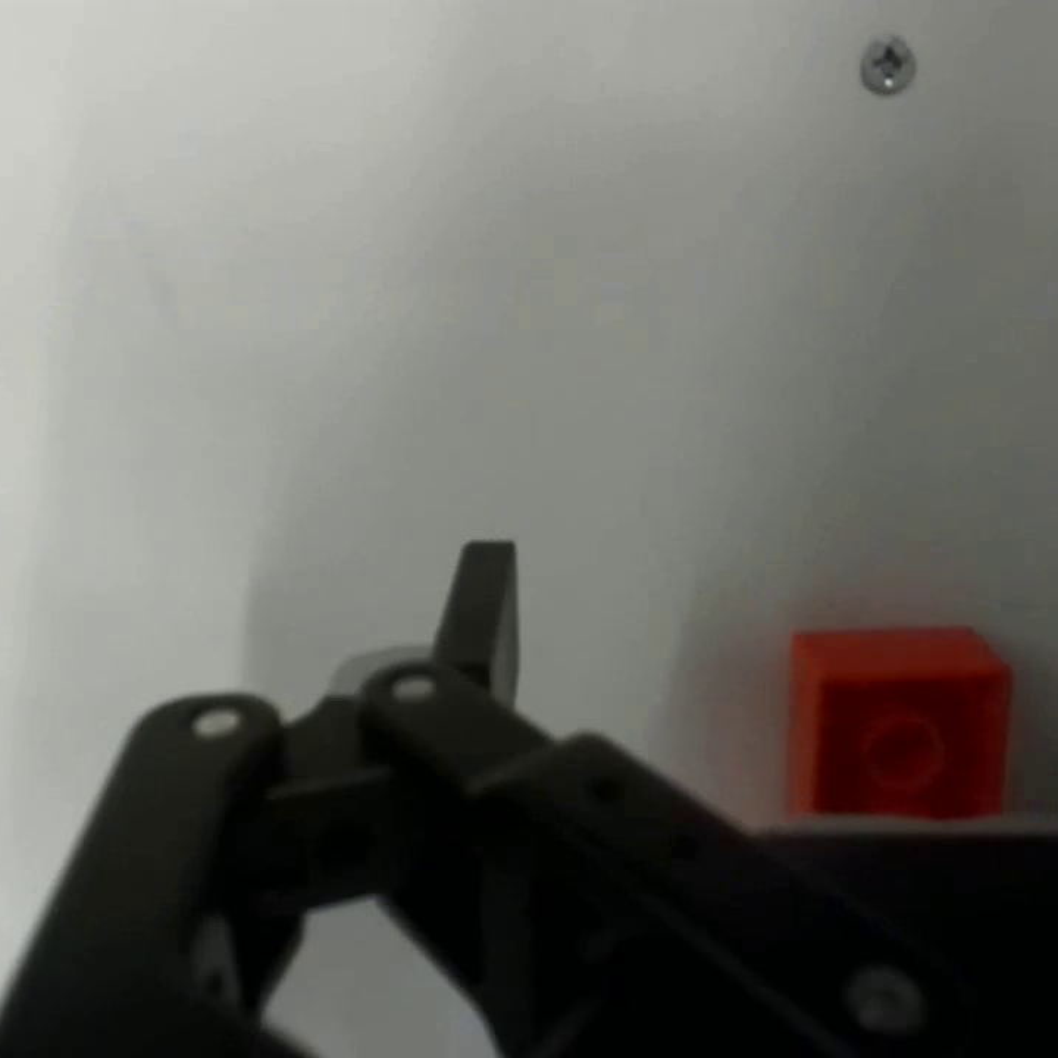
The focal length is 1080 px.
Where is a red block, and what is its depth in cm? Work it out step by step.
Pixel: (898, 688)
Endpoints: (792, 719), (1008, 724)
Apparent size = √((1008 - 792)² + (724 - 719)²) = 216 px
Physical size ≈ 3.4 cm
Depth = focal length × physical size / apparent size = 1080 × 3.4 / 216 = 17.0 cm
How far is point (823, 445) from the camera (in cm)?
18.1
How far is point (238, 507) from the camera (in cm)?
18.2
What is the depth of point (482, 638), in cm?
12.8
